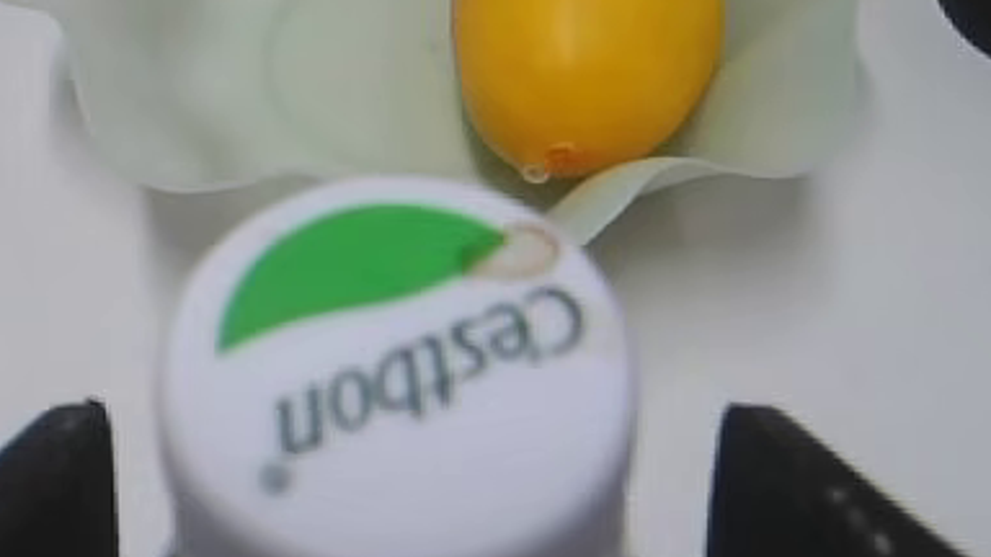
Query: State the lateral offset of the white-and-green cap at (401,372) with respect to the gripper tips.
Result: 0.1 cm to the left
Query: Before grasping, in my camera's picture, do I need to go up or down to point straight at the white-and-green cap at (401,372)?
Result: Up
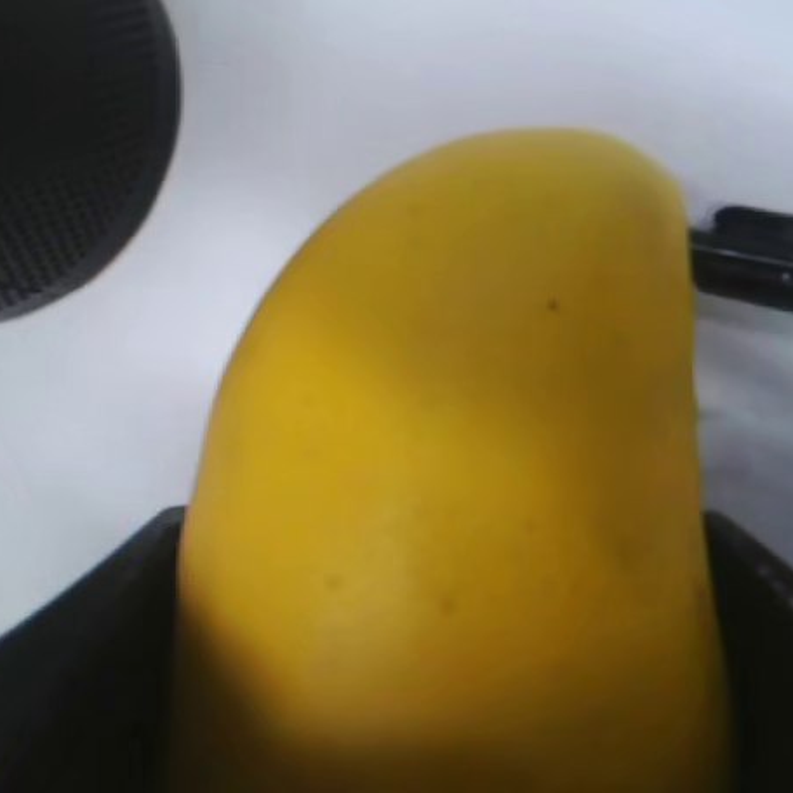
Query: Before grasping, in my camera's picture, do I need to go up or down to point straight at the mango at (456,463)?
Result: Up
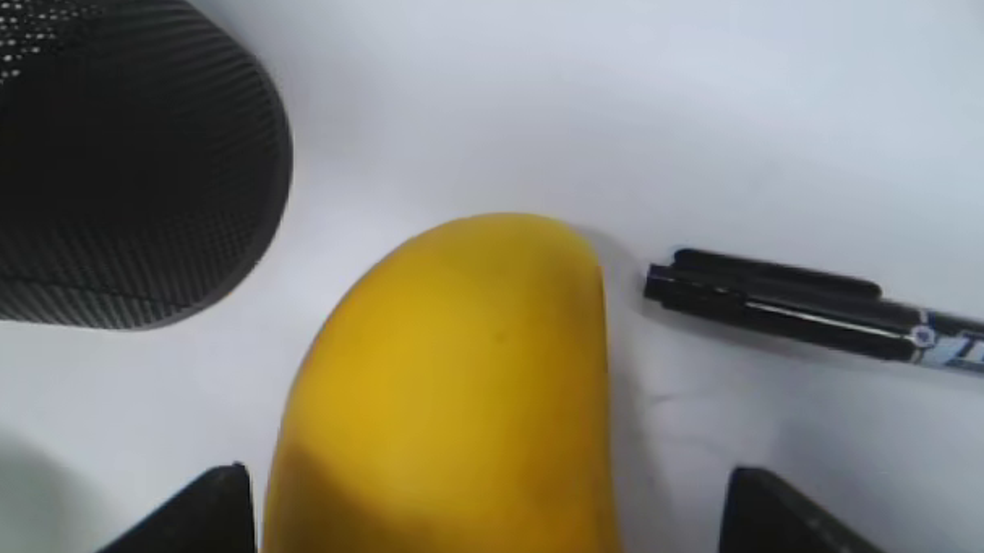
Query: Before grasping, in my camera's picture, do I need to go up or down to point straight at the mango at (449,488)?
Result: Up
